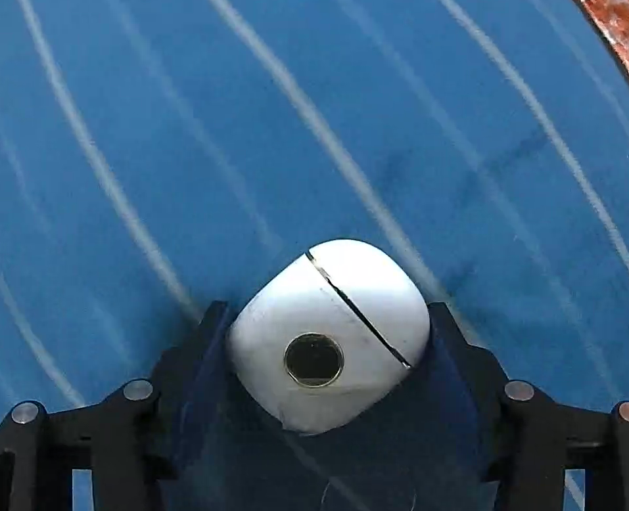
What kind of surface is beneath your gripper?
It is a blue, fabric-like surface with pale diagonal stripes.
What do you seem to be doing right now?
Grasping or handling a white rounded object
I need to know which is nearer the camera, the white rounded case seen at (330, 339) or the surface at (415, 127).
The white rounded case seen at (330, 339), it seems.
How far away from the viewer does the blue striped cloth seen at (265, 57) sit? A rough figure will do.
Maybe 5 in.
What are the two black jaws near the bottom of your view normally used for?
Gripping objects
